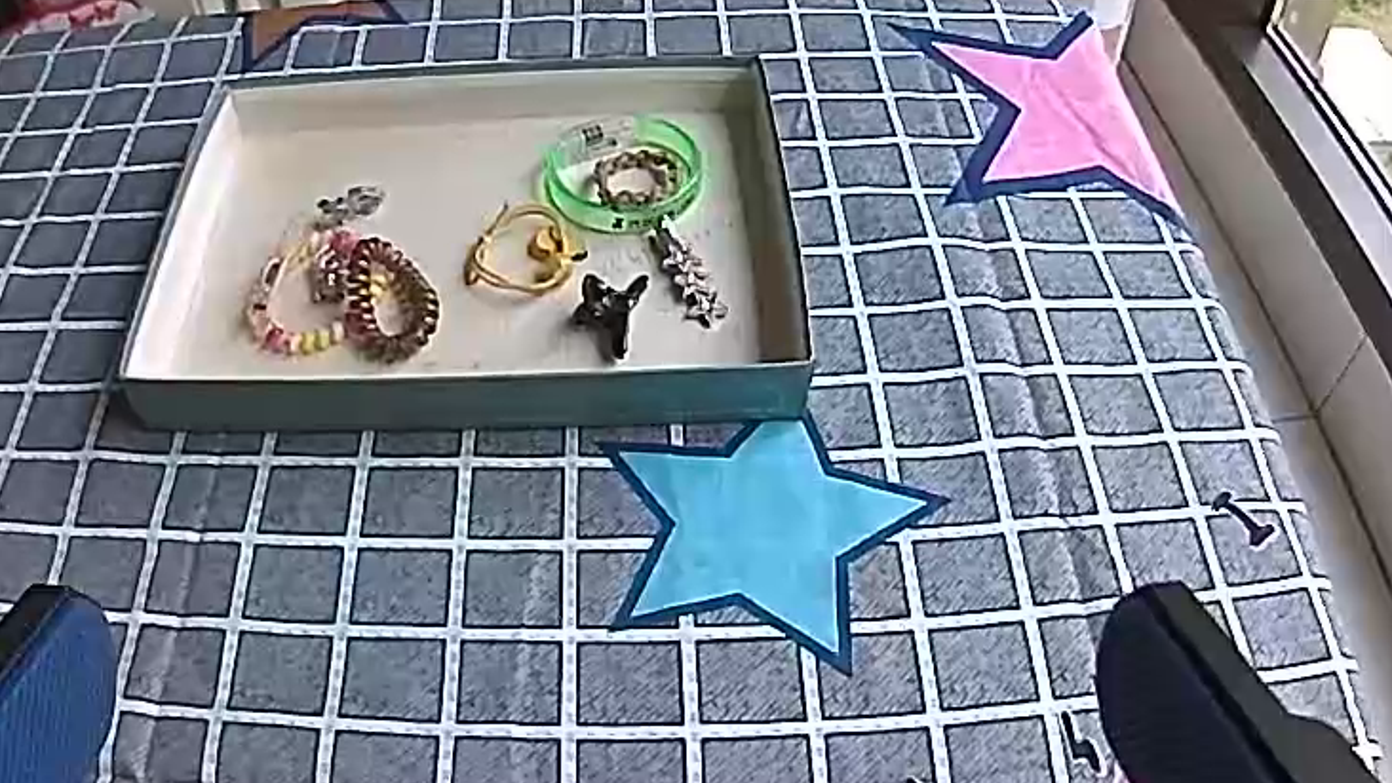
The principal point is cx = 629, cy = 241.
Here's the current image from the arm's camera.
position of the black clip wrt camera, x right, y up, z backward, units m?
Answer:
(0.003, -0.021, -0.501)
